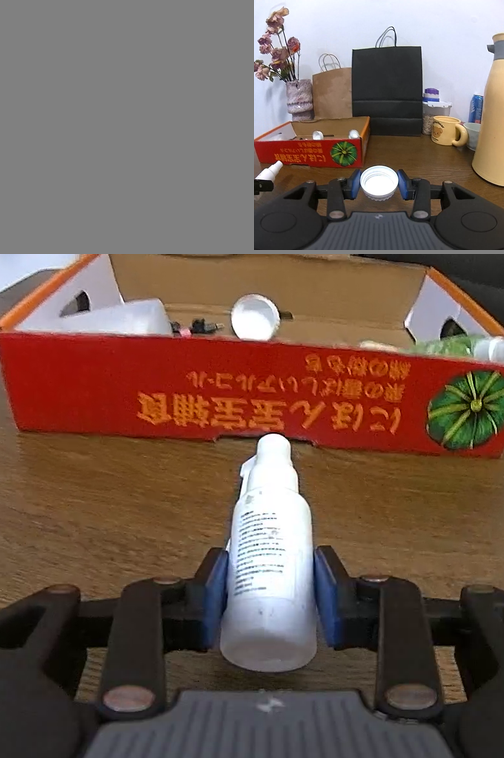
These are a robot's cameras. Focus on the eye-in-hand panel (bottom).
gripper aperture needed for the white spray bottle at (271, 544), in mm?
I'd say 26 mm.
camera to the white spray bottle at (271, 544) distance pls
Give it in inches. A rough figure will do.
It's roughly 6 in from the lens.
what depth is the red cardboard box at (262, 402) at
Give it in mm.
I'd say 273 mm.
